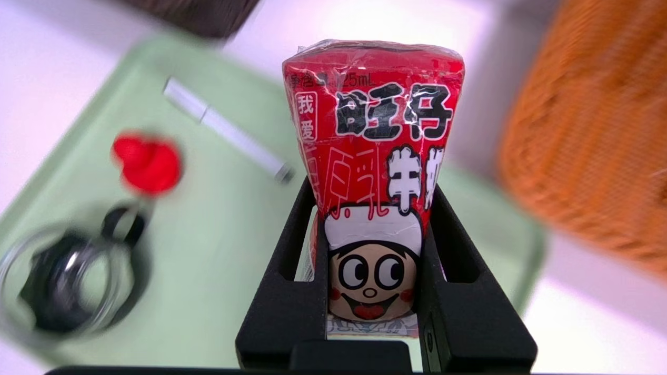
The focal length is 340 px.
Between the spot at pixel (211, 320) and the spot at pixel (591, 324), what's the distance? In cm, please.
28.2 cm
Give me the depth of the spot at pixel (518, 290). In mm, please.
253 mm
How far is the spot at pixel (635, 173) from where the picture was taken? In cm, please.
27.0 cm
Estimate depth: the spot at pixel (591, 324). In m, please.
0.248 m
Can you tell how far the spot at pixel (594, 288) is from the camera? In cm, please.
25.5 cm
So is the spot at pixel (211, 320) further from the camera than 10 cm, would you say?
Yes
